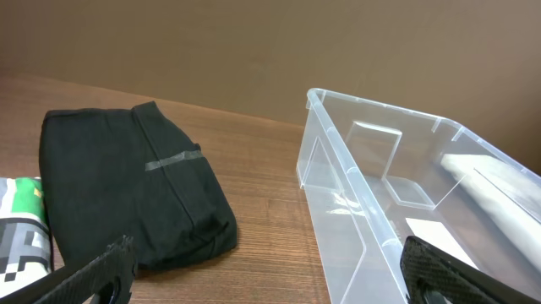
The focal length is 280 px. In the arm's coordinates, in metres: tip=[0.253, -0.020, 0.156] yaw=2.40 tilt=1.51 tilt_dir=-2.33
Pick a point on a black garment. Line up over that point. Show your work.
Black garment: at (115, 197)
Where the gripper would land: below the image
Error right in the image: about -0.128 m
Error up in the image: about 0.149 m
Image right, in the arm's axes = (cos(yaw), sin(yaw)) = (cos(2.40), sin(2.40)) = (-0.737, 0.675)
Image up, in the arm's axes = (-sin(yaw), cos(yaw)) = (-0.675, -0.737)
Move = error right * image right + error up * image up = -0.128 * (-0.737, 0.675) + 0.149 * (-0.675, -0.737) = (-0.006, -0.196) m
Target = tip + move = (0.253, -0.020) + (-0.006, -0.196) = (0.247, -0.216) m
Distance to move = sqrt((-0.006)^2 + (-0.196)^2) = 0.196 m
Already lined up (within 0.02 m)? 0.196 >= 0.02, so no
